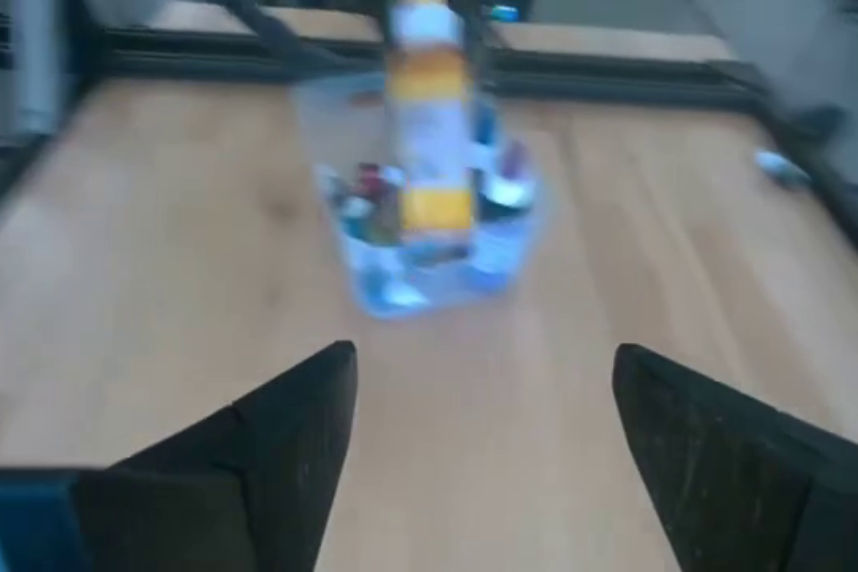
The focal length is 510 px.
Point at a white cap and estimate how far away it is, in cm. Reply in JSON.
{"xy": [420, 30], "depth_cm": 21.2}
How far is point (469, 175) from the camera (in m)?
0.231
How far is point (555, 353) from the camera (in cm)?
35.6
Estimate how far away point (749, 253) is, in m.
0.433
